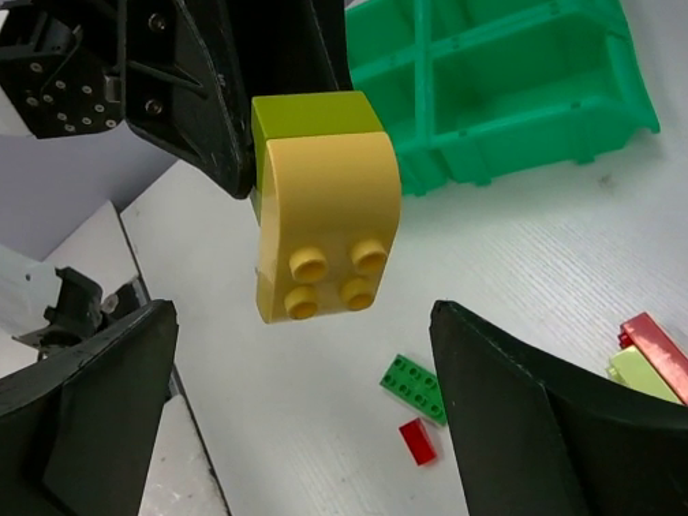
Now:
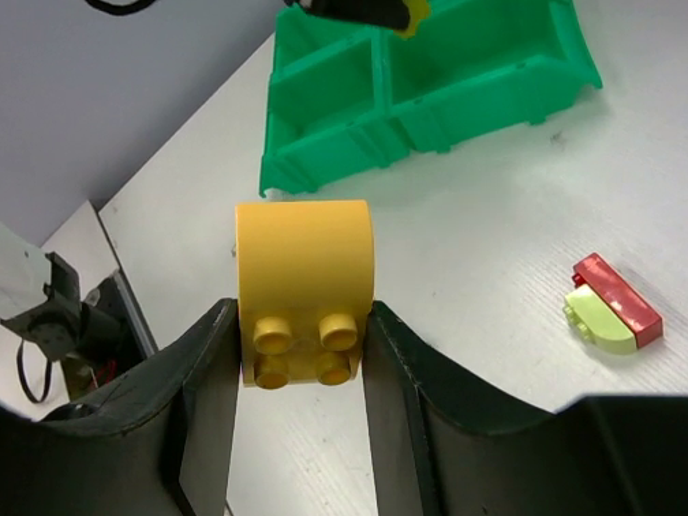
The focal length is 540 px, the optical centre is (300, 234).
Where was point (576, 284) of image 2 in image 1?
[622, 344]
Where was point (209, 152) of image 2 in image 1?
hidden
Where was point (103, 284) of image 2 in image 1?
[121, 290]
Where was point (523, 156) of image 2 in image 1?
[568, 197]
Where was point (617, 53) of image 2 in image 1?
[676, 95]
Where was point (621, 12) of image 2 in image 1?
[682, 51]
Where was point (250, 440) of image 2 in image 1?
[265, 470]
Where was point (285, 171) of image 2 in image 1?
hidden
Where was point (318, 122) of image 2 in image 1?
hidden
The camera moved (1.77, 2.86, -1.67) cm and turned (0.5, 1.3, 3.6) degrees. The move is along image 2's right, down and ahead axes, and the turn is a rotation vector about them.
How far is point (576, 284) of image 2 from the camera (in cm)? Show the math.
Match in image 1: (622, 344)
Lens distortion: small
Without the rotation = (622, 344) rotated by (-0.5, -1.3, -3.6) degrees = (612, 328)
Parallax in y = 328 - 284 = 44 px
Pixels from centre = 328 - 234 = 94 px
Depth = (focal length * move down - pixels from centre * move ahead) / parallax = (540 * 2.86 - 94 * (-1.67)) / 44 = (1544.4 - (-156.98)) / 44 = 1701.38 / 44 = 38.7 cm
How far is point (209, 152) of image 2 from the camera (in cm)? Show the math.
Match in image 1: hidden, so can't triangulate
Depth ≈ 74.8 cm
